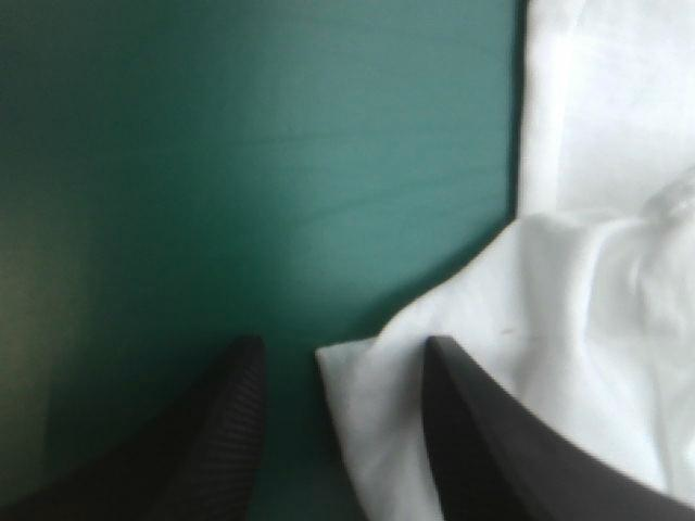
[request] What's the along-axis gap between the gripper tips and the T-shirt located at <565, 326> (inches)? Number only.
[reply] 0.6
